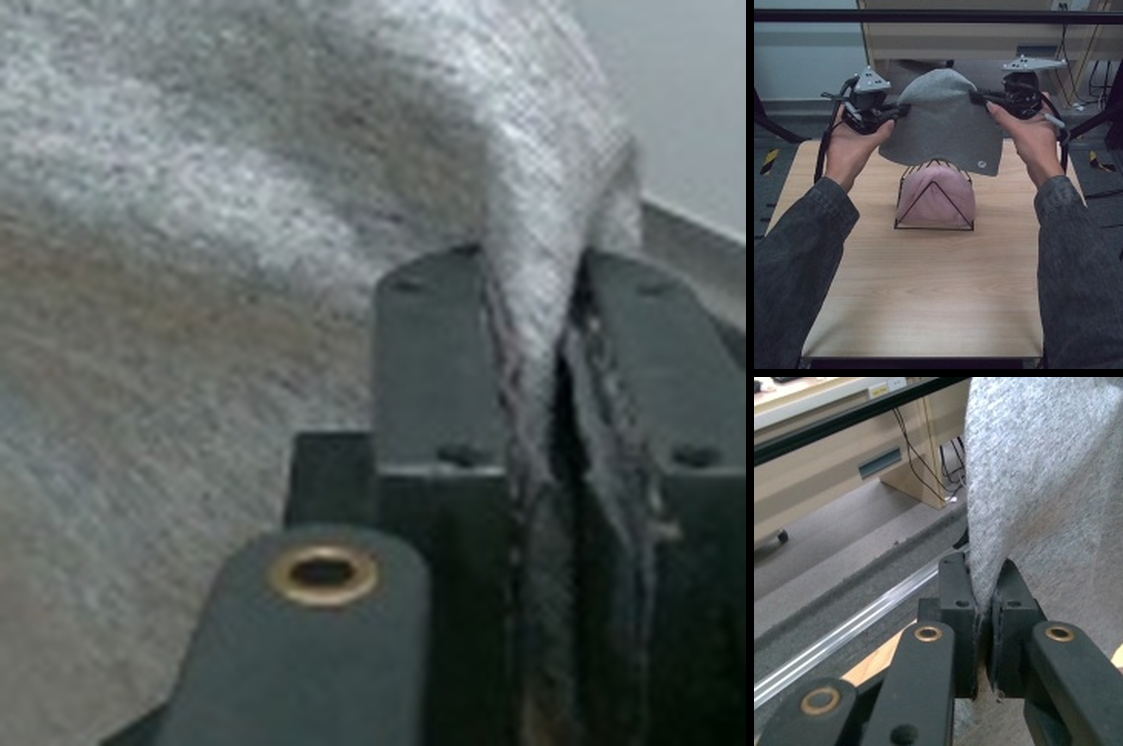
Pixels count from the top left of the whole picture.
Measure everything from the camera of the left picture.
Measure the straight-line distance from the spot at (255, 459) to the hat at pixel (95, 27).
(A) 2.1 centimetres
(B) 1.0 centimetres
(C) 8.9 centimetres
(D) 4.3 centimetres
(D) 4.3 centimetres
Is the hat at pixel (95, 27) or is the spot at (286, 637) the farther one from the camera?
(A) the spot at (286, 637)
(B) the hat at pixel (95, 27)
(B) the hat at pixel (95, 27)
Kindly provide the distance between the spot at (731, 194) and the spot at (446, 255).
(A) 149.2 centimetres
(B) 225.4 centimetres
(A) 149.2 centimetres
